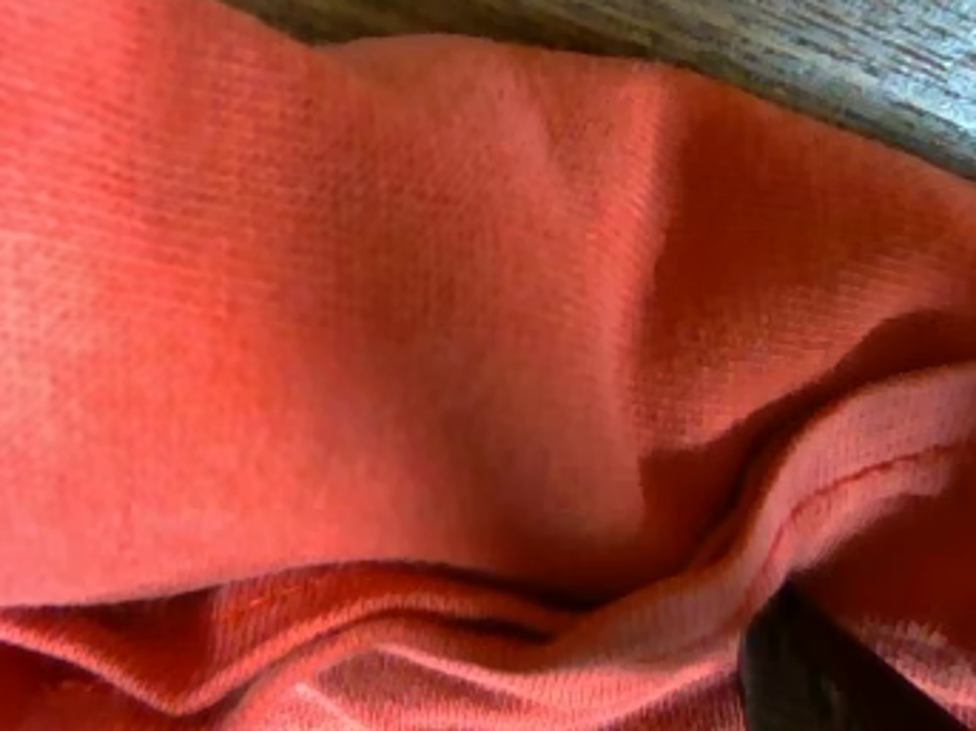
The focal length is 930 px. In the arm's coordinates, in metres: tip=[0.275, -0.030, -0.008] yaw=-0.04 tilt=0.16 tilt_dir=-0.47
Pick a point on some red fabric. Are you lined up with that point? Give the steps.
Red fabric: pixel (251, 396)
Where the gripper would land: (488, 621)
Offset right in the image ≈ -0.020 m
Offset up in the image ≈ 0.037 m
Image right, in the arm's axes = (cos(yaw), sin(yaw)) = (cos(-0.04), sin(-0.04)) = (0.999, -0.040)
Image up, in the arm's axes = (-sin(yaw), cos(yaw)) = (0.040, 0.999)
Move = offset right · image right + offset up · image up = -0.020 · (0.999, -0.040) + 0.037 · (0.040, 0.999) = (-0.019, 0.038) m
New position = tip + move = (0.275, -0.030) + (-0.019, 0.038) = (0.256, 0.008) m
Length of the move = √((-0.019)² + 0.038²) = 0.042 m
Lined up (within 0.02 m)? 0.042 ≥ 0.02, so no
